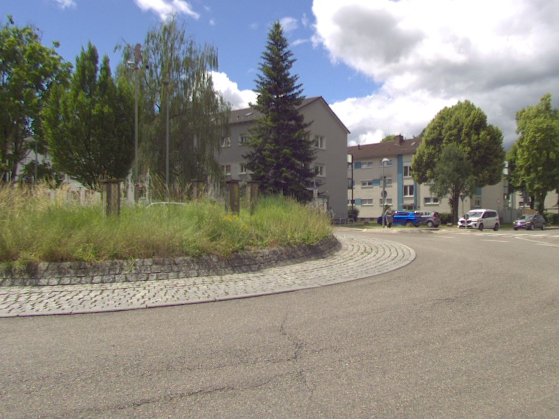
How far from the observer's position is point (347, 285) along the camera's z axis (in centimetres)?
924

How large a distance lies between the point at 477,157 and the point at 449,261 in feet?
145

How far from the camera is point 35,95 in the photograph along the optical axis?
4141cm

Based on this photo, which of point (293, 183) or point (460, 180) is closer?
point (293, 183)

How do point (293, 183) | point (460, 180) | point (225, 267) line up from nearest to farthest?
1. point (225, 267)
2. point (293, 183)
3. point (460, 180)

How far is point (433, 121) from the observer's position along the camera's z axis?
58.3m

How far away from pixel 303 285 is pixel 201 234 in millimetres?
2816

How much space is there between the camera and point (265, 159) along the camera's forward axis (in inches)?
1495

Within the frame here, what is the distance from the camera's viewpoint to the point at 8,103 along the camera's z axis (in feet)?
129

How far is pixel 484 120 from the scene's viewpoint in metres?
55.0

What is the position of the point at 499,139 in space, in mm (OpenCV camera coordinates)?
(24893, -7681, 55665)

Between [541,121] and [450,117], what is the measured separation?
610 inches

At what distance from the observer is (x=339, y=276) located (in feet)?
33.4

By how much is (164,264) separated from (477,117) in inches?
2040

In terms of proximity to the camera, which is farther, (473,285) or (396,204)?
(396,204)

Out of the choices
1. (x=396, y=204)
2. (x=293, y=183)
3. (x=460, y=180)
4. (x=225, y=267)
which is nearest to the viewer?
(x=225, y=267)

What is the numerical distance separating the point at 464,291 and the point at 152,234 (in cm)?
589

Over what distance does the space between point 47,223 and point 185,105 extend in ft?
103

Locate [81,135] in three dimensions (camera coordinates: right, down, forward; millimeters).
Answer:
(-10802, -3983, 27872)

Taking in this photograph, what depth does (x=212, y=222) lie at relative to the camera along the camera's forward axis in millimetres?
11465

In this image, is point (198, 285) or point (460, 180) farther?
point (460, 180)

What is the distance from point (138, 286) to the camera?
909 cm

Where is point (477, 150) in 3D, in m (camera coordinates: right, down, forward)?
(21.39, -6.19, 53.33)
